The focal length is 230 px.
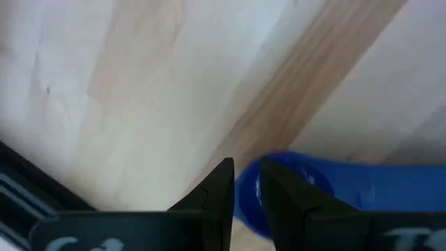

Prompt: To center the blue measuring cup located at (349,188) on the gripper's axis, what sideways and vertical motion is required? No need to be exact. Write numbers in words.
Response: Right: fifty-three millimetres; down: thirteen millimetres.

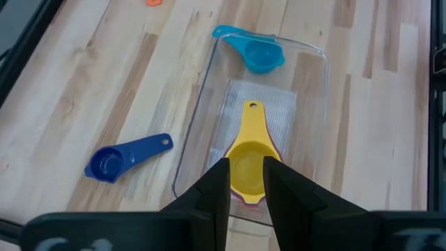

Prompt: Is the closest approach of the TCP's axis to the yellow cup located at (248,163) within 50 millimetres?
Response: No.

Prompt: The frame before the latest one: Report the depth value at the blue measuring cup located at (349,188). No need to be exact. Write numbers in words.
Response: One hundred fifteen millimetres.

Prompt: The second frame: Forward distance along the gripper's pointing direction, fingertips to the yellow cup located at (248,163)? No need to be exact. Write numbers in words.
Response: One hundred ninety-one millimetres.

